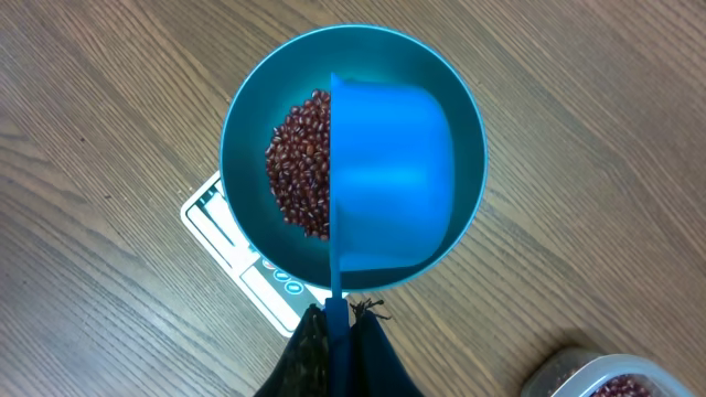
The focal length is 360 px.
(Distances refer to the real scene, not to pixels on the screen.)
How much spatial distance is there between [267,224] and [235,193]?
0.034m

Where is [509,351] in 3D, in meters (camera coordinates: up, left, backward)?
(-0.140, -0.144, -0.322)

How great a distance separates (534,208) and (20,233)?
18.64 inches

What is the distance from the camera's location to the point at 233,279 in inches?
12.31

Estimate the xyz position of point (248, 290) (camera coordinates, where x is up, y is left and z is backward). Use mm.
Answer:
(-82, 88, -312)

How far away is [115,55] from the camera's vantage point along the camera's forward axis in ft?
1.079

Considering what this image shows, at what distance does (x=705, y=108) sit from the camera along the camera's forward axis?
12.60 inches

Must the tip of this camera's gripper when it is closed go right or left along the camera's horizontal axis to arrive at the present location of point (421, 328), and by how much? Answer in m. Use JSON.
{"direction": "right", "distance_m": 0.065}

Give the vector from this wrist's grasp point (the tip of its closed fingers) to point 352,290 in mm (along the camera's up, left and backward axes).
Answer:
(-23, -2, -127)

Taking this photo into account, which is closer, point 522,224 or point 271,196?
point 271,196

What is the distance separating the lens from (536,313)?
32.1cm

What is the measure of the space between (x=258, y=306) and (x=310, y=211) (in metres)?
0.108

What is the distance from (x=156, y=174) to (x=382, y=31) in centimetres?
24.0

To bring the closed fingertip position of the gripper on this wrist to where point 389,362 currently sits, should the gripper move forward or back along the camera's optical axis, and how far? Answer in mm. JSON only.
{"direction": "back", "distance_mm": 31}

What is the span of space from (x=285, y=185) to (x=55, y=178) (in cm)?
23.4

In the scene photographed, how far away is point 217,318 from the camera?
326mm

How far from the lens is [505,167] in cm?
32.2

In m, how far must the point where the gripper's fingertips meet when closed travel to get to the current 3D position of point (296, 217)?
0.178

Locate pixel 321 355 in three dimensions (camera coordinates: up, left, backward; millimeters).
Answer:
(-29, 5, -66)

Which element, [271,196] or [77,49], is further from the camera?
[77,49]

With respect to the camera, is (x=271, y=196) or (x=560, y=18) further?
(x=560, y=18)

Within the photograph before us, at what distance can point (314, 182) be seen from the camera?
0.266m

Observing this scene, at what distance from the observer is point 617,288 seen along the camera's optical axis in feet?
1.051

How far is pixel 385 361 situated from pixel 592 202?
335 mm

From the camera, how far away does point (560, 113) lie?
1.056 feet
